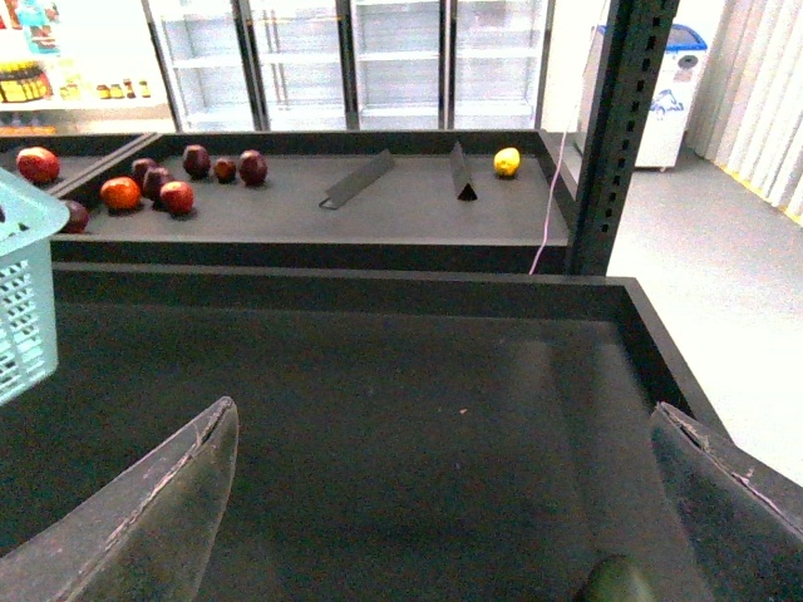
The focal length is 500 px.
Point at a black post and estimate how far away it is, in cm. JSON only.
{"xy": [640, 24], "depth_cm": 59.1}
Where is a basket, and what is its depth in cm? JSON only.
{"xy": [31, 216], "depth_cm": 42.1}
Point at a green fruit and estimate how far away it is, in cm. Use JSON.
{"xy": [617, 580], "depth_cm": 41.8}
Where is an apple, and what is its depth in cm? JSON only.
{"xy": [38, 163], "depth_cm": 136.8}
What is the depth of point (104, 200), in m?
1.204
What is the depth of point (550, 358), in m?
0.728
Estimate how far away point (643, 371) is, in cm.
67.6
